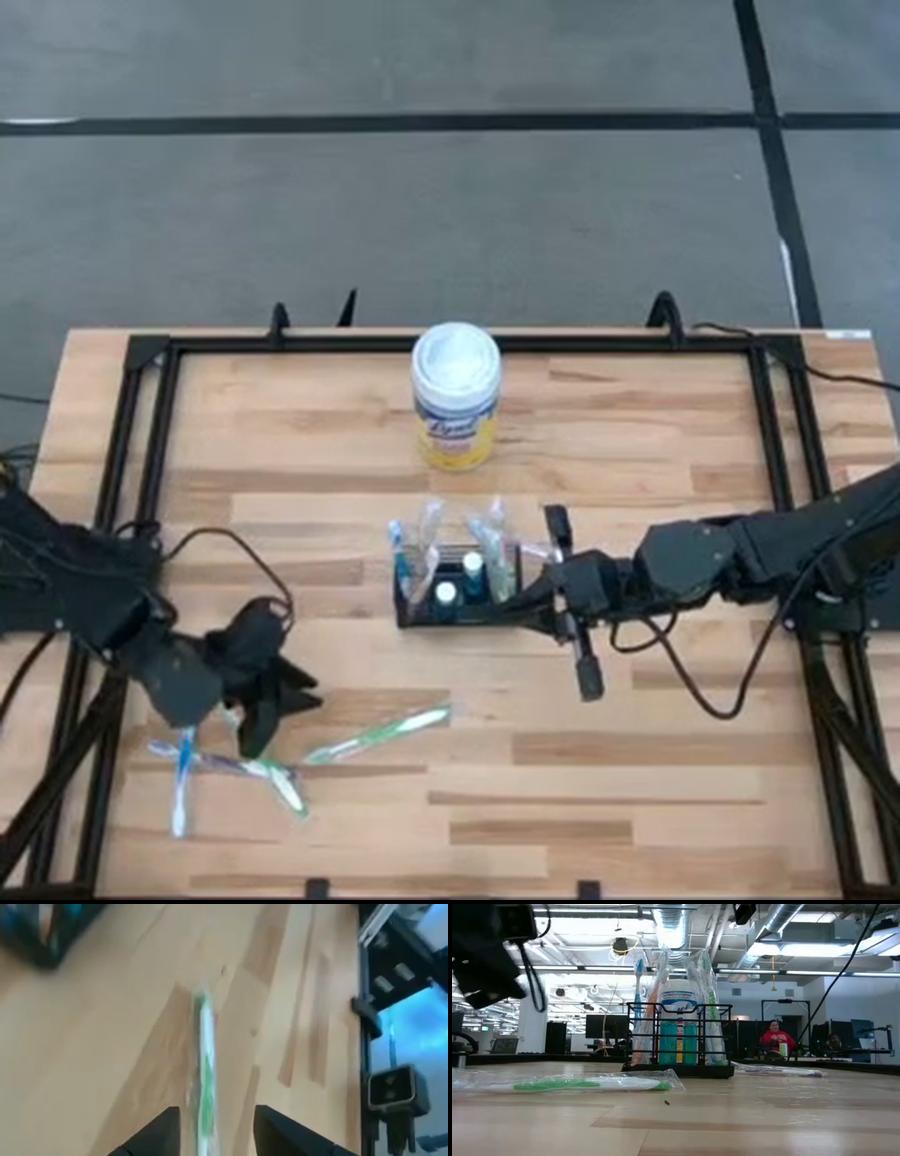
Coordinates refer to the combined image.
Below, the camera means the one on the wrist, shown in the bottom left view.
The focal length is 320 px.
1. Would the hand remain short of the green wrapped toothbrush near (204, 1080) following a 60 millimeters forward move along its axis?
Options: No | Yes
Yes
